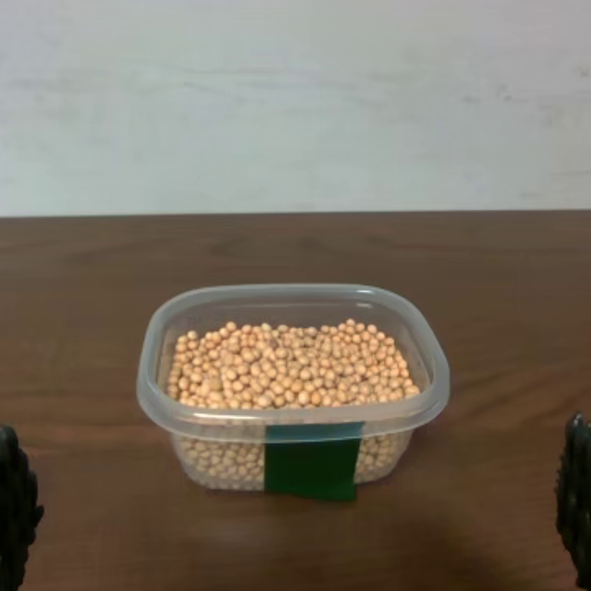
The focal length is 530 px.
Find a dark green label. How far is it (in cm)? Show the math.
Position in the image: (309, 468)
Opposite edges: (265, 461), (357, 461)
Size in pixels = 357 - 265 = 92 px
Real size ~ 4.7 cm
Depth = focal length * real size / size in pixels = 530 * 4.7 / 92 = 27.1 cm
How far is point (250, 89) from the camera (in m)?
0.550
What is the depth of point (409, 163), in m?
0.610
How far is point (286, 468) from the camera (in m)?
0.272
